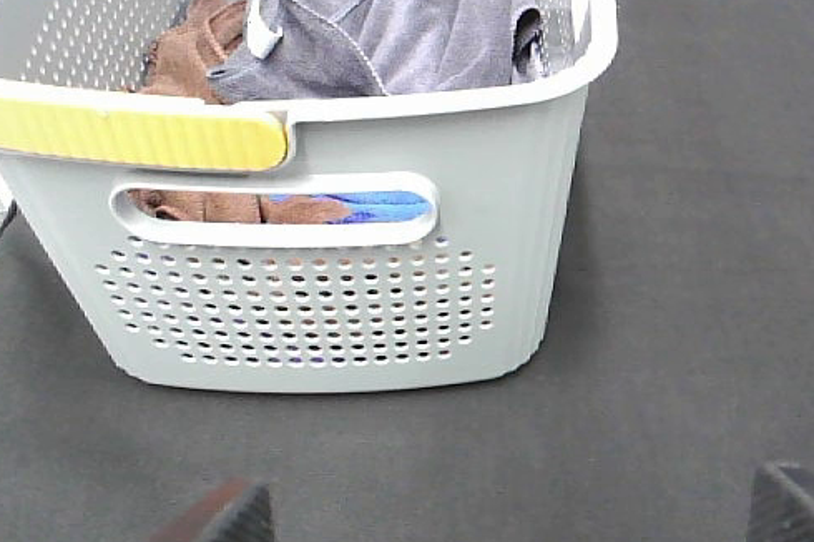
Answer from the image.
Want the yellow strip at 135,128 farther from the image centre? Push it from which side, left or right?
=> right
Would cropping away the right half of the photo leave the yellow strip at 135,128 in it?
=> yes
